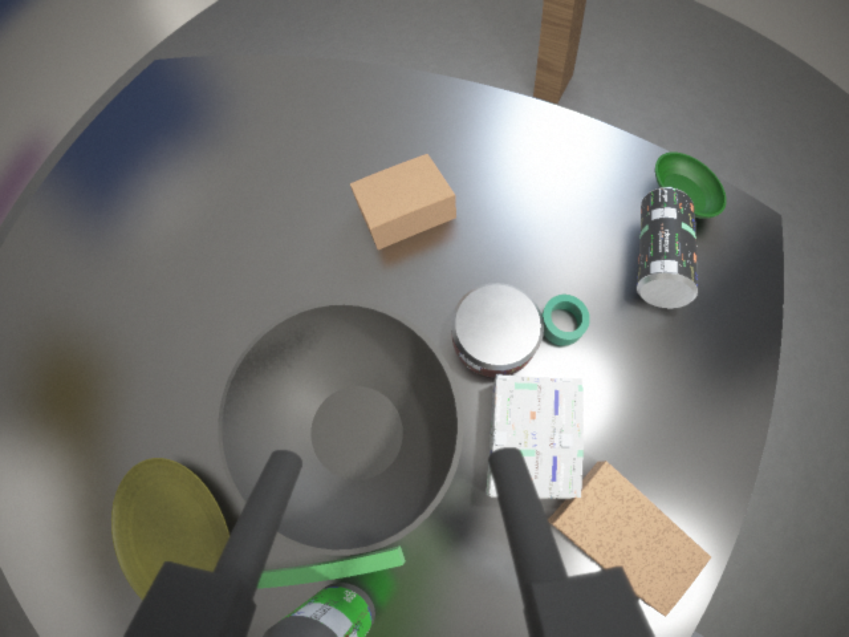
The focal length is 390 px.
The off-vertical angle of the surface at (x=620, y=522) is 90°.
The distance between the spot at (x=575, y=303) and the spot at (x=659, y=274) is 0.090 m.
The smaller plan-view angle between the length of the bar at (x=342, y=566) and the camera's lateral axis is 17°.
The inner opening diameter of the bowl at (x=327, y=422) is 0.192 m.
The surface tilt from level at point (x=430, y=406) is 47°.
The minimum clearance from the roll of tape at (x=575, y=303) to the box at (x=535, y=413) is 0.042 m.
